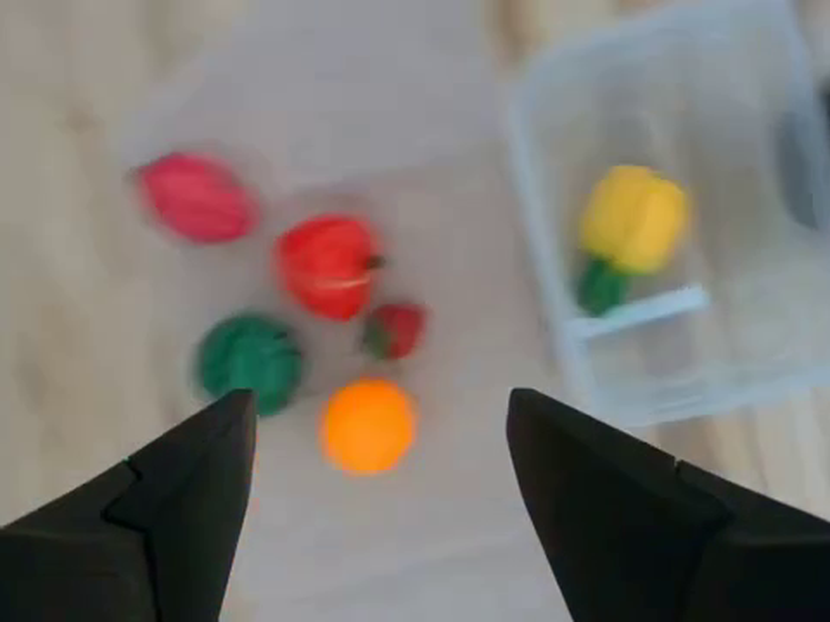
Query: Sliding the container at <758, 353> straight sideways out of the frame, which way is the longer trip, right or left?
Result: Left
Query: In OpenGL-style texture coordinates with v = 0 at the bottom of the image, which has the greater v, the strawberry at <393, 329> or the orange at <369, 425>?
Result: The strawberry
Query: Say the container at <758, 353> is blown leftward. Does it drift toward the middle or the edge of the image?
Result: The middle
